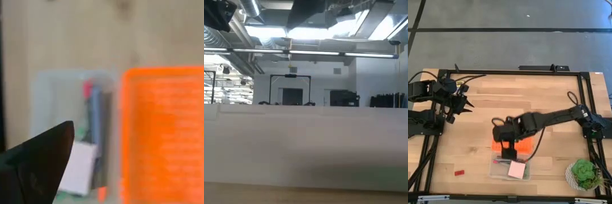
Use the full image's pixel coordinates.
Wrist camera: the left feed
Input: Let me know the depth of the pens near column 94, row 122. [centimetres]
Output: 28.3 centimetres
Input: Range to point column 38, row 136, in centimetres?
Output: 9.2 centimetres
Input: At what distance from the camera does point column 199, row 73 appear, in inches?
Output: 10.6 inches
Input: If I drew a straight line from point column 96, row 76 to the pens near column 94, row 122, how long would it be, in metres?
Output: 0.073 metres
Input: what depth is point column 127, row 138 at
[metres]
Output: 0.282 metres
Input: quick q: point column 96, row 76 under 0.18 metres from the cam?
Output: no
